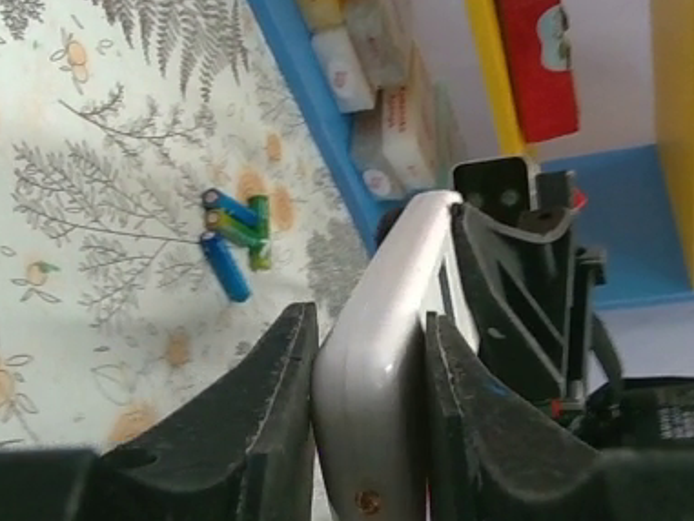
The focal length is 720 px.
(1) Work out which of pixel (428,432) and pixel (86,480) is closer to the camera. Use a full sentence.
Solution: Of pixel (428,432) and pixel (86,480), the lower depth value goes to pixel (86,480).
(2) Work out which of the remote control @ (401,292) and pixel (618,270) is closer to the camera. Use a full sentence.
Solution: Of the remote control @ (401,292) and pixel (618,270), the lower depth value goes to the remote control @ (401,292).
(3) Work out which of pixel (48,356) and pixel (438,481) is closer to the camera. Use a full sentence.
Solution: Of pixel (48,356) and pixel (438,481), the lower depth value goes to pixel (438,481).
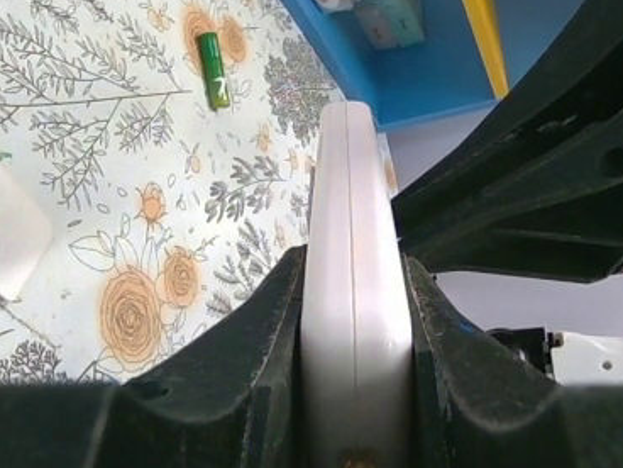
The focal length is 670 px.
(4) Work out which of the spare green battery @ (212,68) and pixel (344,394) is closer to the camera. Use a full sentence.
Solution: Of the spare green battery @ (212,68) and pixel (344,394), the lower depth value goes to pixel (344,394).
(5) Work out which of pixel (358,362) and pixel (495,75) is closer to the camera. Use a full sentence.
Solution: Of pixel (358,362) and pixel (495,75), the lower depth value goes to pixel (358,362).
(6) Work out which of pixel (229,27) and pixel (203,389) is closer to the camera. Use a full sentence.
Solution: Of pixel (229,27) and pixel (203,389), the lower depth value goes to pixel (203,389).
